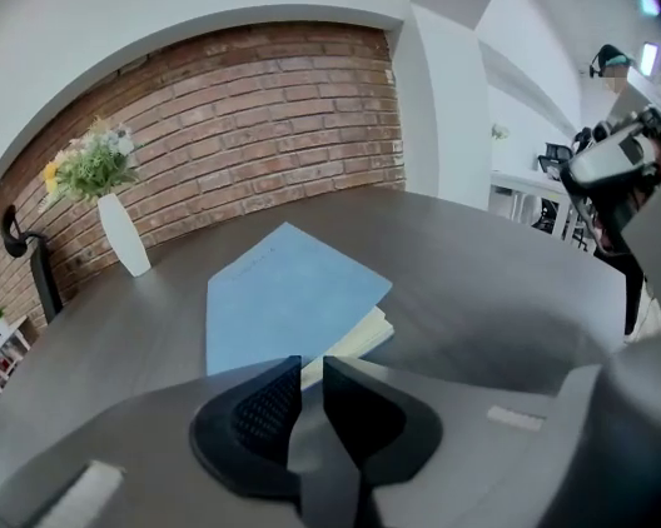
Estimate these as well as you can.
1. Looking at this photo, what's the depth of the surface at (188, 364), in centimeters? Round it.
13
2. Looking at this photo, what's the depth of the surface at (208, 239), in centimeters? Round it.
45
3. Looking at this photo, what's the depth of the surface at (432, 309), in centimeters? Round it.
16
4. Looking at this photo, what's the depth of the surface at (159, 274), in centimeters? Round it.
31
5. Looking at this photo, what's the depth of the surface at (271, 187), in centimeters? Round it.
63
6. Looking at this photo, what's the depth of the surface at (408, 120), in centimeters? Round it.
66
